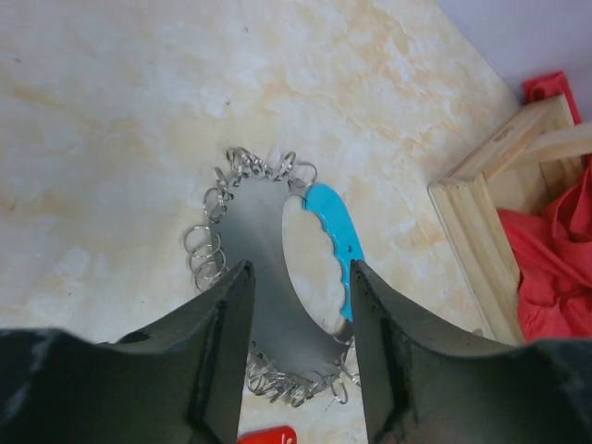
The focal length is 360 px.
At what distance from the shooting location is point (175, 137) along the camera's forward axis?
22.9 centimetres

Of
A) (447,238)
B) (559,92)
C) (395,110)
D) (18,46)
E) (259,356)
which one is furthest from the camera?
(559,92)

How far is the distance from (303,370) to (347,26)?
289 mm

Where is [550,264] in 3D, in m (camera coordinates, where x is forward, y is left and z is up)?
(0.370, -0.259, -0.043)

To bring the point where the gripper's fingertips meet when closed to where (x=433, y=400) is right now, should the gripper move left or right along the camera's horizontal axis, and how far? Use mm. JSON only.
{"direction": "right", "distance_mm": 20}

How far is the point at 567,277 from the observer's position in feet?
1.194

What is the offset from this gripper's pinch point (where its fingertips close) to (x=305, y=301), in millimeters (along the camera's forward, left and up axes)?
(122, -3, -40)

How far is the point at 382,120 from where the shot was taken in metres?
0.331

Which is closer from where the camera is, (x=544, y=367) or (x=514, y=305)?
(x=544, y=367)

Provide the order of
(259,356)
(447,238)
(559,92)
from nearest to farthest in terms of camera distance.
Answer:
1. (259,356)
2. (447,238)
3. (559,92)

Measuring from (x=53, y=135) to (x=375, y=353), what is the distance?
7.84 inches

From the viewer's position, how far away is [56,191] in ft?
0.630

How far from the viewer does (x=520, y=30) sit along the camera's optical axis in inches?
15.67

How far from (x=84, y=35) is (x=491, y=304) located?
40.8 centimetres

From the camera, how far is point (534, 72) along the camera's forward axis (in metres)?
0.439

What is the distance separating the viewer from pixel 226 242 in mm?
241

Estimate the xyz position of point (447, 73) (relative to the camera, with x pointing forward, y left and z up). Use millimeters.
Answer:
(391, -160, 162)

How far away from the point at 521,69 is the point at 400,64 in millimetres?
198

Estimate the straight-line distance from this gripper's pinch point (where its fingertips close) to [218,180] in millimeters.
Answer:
118

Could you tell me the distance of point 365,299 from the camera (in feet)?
0.368

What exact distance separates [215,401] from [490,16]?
468 millimetres

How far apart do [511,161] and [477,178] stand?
0.210ft

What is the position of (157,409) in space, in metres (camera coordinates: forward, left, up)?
(0.058, 0.023, -0.030)

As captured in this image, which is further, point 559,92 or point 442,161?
point 559,92

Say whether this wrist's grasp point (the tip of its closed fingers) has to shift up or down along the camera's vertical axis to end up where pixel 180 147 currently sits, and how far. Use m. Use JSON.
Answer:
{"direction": "up", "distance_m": 0.067}

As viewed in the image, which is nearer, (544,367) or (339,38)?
(544,367)

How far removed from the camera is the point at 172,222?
223 mm
